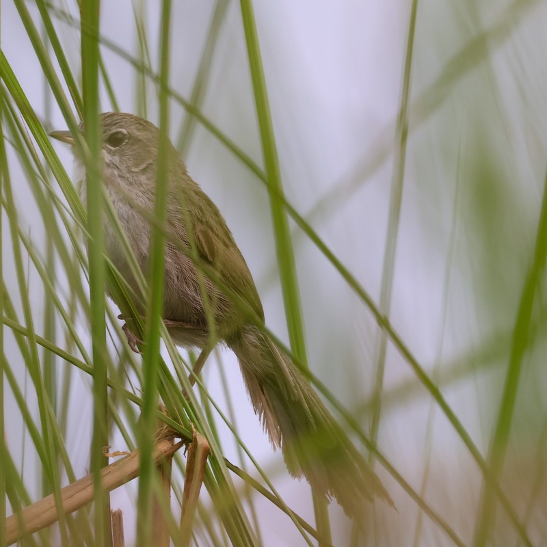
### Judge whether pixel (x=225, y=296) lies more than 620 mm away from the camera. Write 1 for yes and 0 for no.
0

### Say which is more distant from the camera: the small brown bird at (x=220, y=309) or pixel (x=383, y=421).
The small brown bird at (x=220, y=309).

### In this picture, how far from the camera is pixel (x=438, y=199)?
208 mm.

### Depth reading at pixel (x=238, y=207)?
226 mm.

